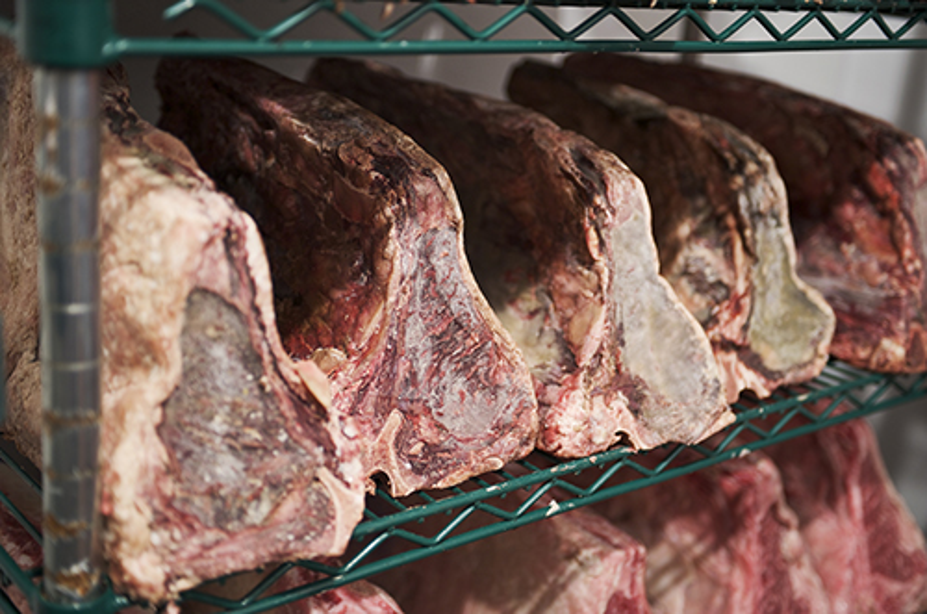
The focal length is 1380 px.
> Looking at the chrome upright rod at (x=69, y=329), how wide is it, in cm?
2.4
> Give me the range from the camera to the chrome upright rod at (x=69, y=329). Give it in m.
0.594
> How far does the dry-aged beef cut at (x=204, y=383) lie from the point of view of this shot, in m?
0.657
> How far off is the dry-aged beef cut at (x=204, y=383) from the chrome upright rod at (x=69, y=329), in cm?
8.3
